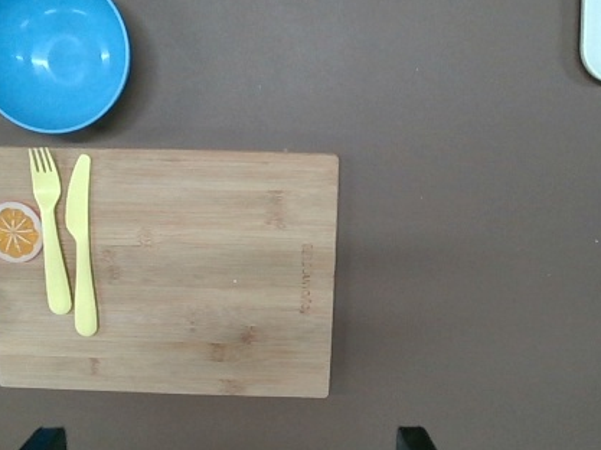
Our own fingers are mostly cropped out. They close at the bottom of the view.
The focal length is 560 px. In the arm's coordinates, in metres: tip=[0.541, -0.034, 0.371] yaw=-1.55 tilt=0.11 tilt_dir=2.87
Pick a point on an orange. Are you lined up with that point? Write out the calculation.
Orange: at (12, 222)
Going straight down, the gripper lands at: (270, 219)
Offset right in the image ≈ -0.242 m
Offset up in the image ≈ 0.000 m
Image right, in the arm's axes = (cos(yaw), sin(yaw)) = (cos(-1.55), sin(-1.55)) = (0.021, -1.000)
Image up, in the arm's axes = (-sin(yaw), cos(yaw)) = (1.000, 0.021)
Move = offset right × image right + offset up × image up = -0.242 × (0.021, -1.000) + 0.000 × (1.000, 0.021) = (-0.005, 0.242) m
Target = tip + move = (0.541, -0.034) + (-0.005, 0.242) = (0.536, 0.208) m
Length of the move = √((-0.005)² + 0.242²) = 0.242 m
Lined up (within 0.02 m)? 0.242 ≥ 0.02, so no
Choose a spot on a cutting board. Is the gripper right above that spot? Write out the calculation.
Cutting board: at (214, 243)
Going straight down, the gripper lands at: (270, 219)
Offset right in the image ≈ -0.052 m
Offset up in the image ≈ -0.022 m
Image right, in the arm's axes = (cos(yaw), sin(yaw)) = (cos(-1.55), sin(-1.55)) = (0.021, -1.000)
Image up, in the arm's axes = (-sin(yaw), cos(yaw)) = (1.000, 0.021)
Move = offset right × image right + offset up × image up = -0.052 × (0.021, -1.000) + (-0.022) × (1.000, 0.021) = (-0.023, 0.052) m
Target = tip + move = (0.541, -0.034) + (-0.023, 0.052) = (0.518, 0.018) m
Length of the move = √((-0.023)² + 0.052²) = 0.057 m
Lined up (within 0.02 m)? 0.057 ≥ 0.02, so no
